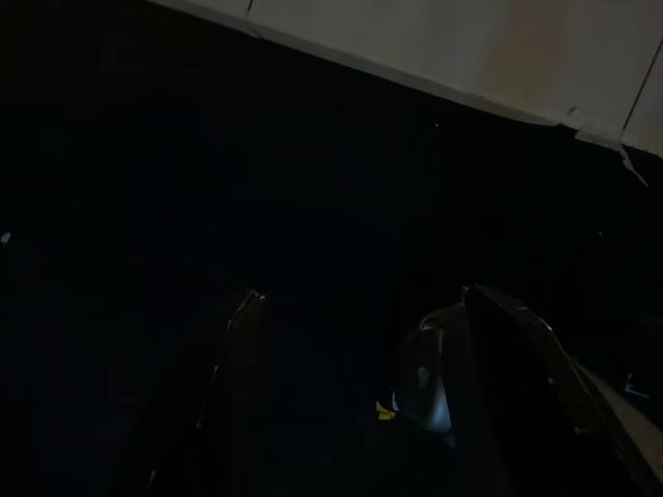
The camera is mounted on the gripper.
Question: Using depth, how far is the point at column 412, row 416 from the point at column 505, row 308?
Answer: 10.0 inches

Question: For this image, determine the depth of the point at column 505, row 308.
Answer: 3.5 inches

Question: How far off is the point at column 404, row 371 from the point at column 559, row 367?
Answer: 11.9 inches

Question: Of the point at column 412, row 416 and the point at column 579, row 376, which has the smaller depth?
Answer: The point at column 579, row 376

Question: How far back from the lens is the point at column 550, row 339?
Answer: 3.1 inches

Question: Okay, the point at column 629, row 454 versus the point at column 404, row 371: which one's closer to the camera?
Answer: The point at column 629, row 454

Question: If I'm looking through this camera, how far away is the point at column 559, row 367?
Answer: 2.9 inches

Question: For the log: distance between the point at column 629, row 454 and the point at column 550, row 339?
Answer: 0.9 inches

